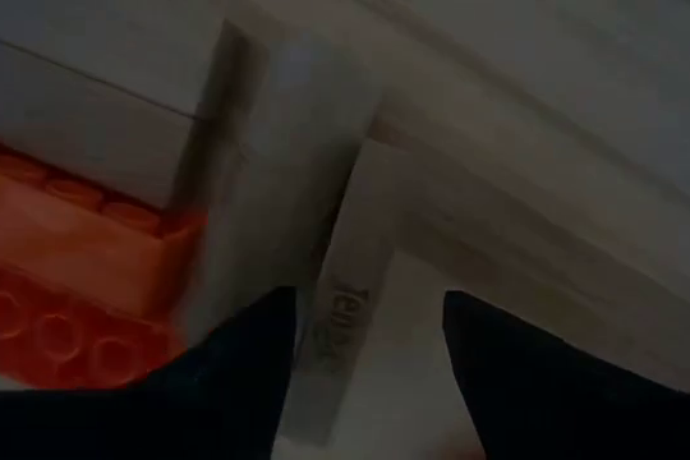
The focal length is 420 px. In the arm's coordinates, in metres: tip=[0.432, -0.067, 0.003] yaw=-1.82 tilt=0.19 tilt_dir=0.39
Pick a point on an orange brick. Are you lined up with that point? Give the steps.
Orange brick: at (37, 219)
Where the gripper would land: (374, 302)
Offset right in the picture ≈ -0.072 m
Offset up in the picture ≈ 0.025 m
Picture right, in the arm's axes = (cos(yaw), sin(yaw)) = (cos(-1.82), sin(-1.82)) = (-0.247, -0.969)
Picture up, in the arm's axes = (-sin(yaw), cos(yaw)) = (0.969, -0.247)
Move = offset right × picture right + offset up × picture up = -0.072 × (-0.247, -0.969) + 0.025 × (0.969, -0.247) = (0.042, 0.064) m
New position = tip + move = (0.432, -0.067) + (0.042, 0.064) = (0.474, -0.003) m
Distance to move = √(0.042² + 0.064²) = 0.077 m
Lined up (within 0.02 m)? 0.077 ≥ 0.02, so no
